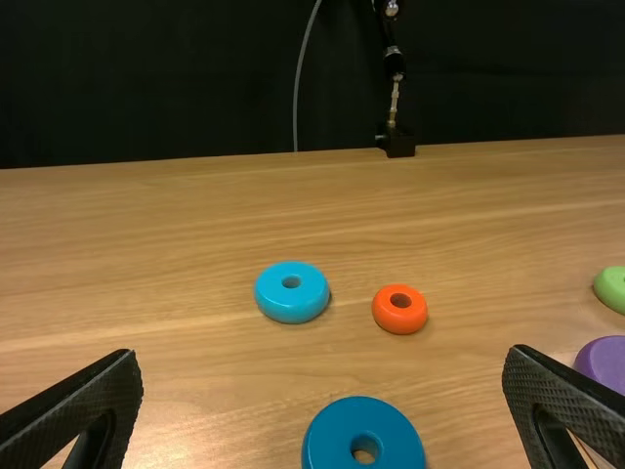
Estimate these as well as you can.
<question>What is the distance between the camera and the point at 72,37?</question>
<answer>about 545 mm</answer>
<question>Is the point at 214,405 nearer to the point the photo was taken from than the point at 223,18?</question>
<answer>yes</answer>
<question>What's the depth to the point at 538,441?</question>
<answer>about 69 mm</answer>
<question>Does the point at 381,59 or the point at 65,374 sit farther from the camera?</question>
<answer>the point at 381,59</answer>
